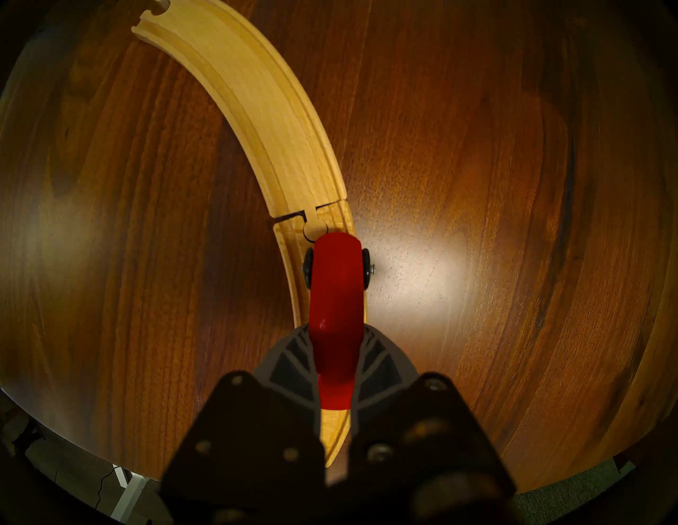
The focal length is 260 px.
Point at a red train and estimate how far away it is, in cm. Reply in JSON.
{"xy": [336, 293], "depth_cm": 10.8}
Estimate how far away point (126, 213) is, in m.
0.133
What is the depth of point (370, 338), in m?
0.103
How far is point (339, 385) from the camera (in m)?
0.109
